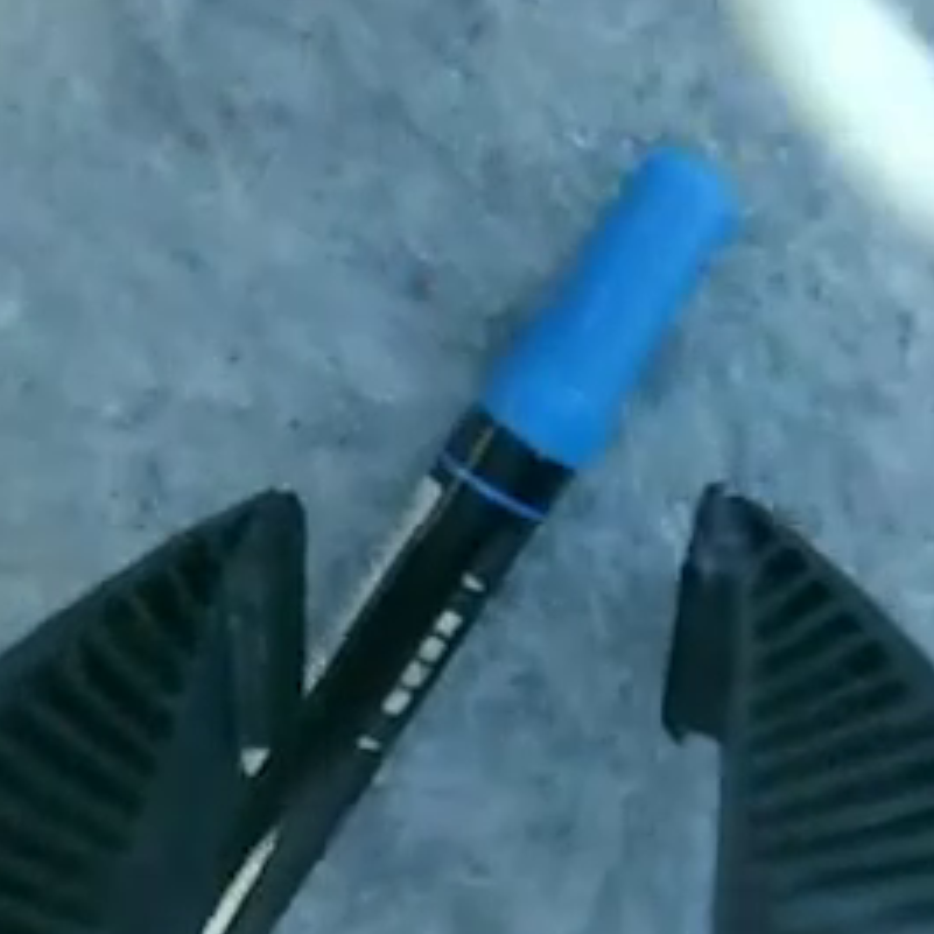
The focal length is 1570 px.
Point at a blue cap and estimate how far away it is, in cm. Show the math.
Location: (564, 355)
Edges: (524, 447), (697, 159)
Apparent size = √((697 - 524)² + (447 - 159)²) = 336 px
Actual size ≈ 2.7 cm
Depth = focal length × actual size / apparent size = 1570 × 2.7 / 336 = 12.6 cm
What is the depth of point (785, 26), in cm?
12.9
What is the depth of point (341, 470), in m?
0.134
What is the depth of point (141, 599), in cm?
11.0
